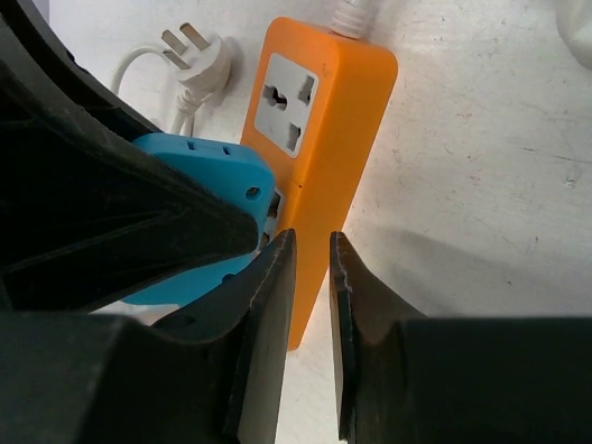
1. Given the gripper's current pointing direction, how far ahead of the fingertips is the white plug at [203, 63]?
Roughly 12.5 cm ahead of the tips.
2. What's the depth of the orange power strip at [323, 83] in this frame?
Maybe 15.8 cm.
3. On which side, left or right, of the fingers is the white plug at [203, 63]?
I'd say left.
